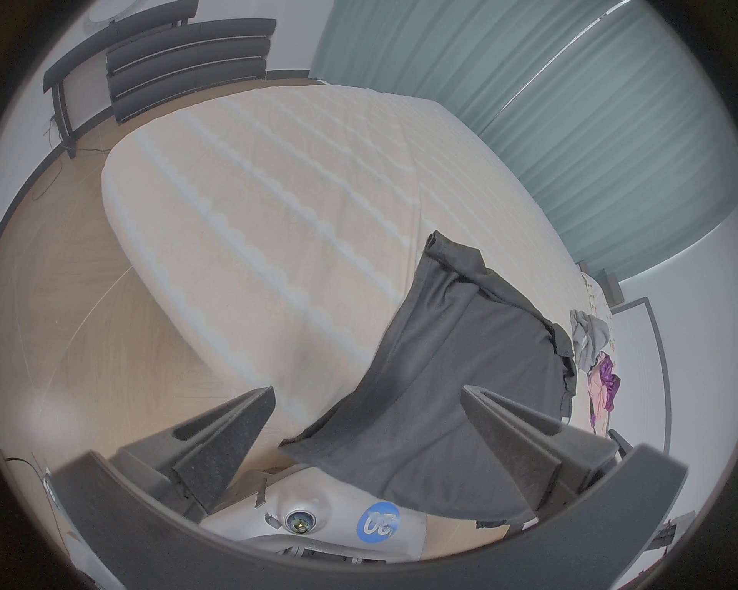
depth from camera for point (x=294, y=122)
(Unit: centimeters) 25.6 centimeters
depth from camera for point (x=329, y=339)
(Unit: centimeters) 17.5 centimeters
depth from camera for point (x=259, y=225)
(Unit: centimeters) 18.0 centimeters
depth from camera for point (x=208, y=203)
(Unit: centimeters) 16.2 centimeters
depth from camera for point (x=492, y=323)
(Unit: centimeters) 27.7 centimeters
